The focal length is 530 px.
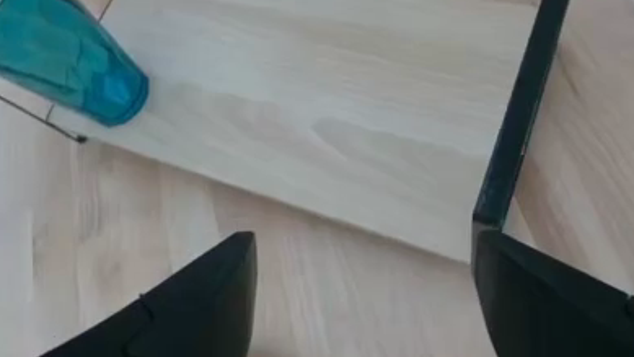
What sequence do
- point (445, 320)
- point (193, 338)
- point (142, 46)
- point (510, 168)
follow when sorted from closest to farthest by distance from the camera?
point (193, 338) → point (510, 168) → point (445, 320) → point (142, 46)

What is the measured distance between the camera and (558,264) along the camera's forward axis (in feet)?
0.29

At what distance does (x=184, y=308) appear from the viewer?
0.07 m

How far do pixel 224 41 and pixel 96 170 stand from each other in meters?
0.18

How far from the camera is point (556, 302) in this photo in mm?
76

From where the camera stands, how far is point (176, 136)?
431 mm

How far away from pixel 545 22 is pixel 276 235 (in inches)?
10.36

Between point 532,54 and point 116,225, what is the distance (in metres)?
0.38

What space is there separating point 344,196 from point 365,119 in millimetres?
60

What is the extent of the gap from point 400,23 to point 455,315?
0.723 feet

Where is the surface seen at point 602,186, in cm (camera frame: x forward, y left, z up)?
(36.4, -19.8, -0.6)

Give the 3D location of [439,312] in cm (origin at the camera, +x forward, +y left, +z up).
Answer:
(36.9, -8.5, -9.3)

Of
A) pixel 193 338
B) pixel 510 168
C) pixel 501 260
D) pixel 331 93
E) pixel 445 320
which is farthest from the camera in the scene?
pixel 331 93

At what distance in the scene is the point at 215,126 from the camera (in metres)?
0.42

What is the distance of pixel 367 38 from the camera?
410 mm

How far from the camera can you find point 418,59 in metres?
0.39

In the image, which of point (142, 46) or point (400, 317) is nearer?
point (400, 317)

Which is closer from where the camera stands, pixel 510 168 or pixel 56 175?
pixel 510 168

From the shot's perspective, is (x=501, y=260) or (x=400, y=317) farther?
(x=400, y=317)

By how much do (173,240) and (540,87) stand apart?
328 mm

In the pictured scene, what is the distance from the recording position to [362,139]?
0.38m

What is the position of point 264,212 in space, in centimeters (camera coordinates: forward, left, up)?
(43.3, 4.3, -2.8)

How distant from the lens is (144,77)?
0.45 m
